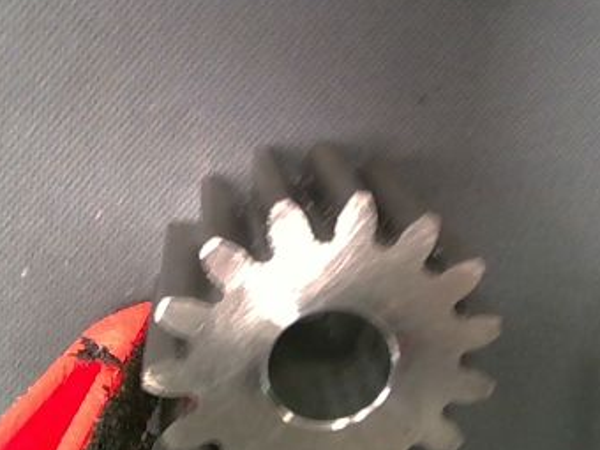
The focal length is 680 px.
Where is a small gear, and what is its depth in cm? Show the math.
Position in the image: (371, 293)
Endpoints: (186, 403), (460, 300)
Size in pixels = sqrt((460 - 186)^2 + (403 - 300)^2) = 293 px
Real size: about 3.4 cm
Distance = focal length * real size / size in pixels = 680 * 3.4 / 293 = 7.9 cm
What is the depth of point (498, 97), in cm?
10.2
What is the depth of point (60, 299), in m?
0.097
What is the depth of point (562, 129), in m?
0.107
